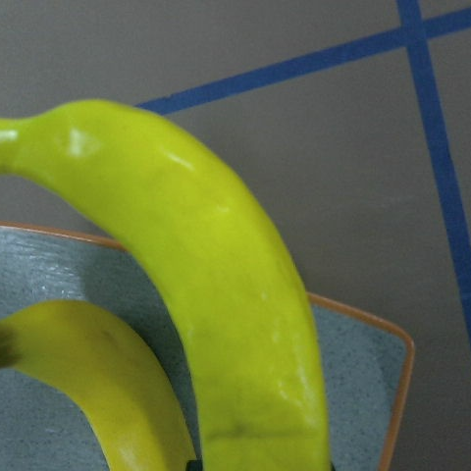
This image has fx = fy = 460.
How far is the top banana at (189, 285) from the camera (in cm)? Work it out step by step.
Physical size: about 12.2 cm
Opposite edges: (44, 113), (329, 450)
Size in the image = sqrt((329 - 44)^2 + (450 - 113)^2) = 441 px
Depth = focal length * physical size / size in the image = 460 * 12.2 / 441 = 12.7 cm
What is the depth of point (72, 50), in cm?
27.1
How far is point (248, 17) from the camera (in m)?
0.247
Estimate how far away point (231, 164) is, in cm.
25.6
